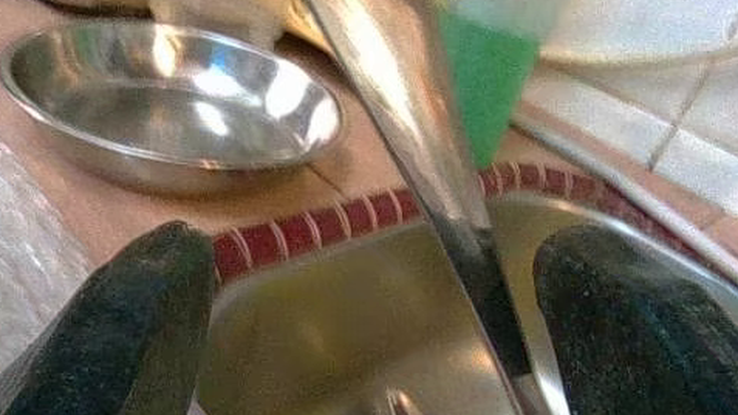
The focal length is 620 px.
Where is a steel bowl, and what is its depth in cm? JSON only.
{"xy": [187, 112], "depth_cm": 33.9}
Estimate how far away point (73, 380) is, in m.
0.06
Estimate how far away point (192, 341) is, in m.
0.09
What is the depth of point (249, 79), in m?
0.35
